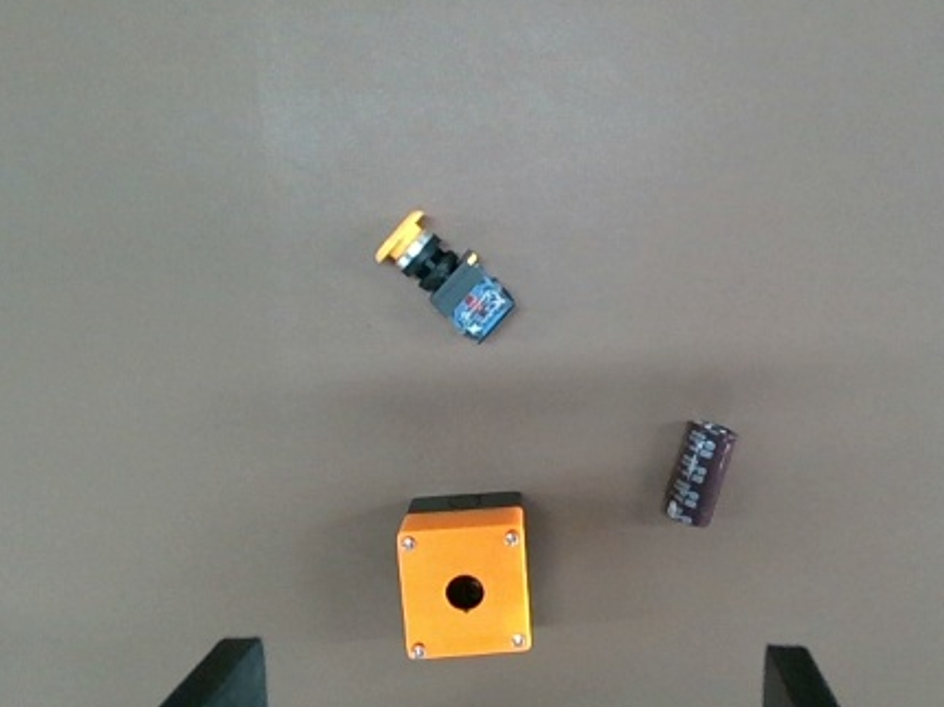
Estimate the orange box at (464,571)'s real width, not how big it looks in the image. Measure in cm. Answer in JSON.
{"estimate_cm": 7.1}
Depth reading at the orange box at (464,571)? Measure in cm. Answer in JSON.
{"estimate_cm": 48.3}
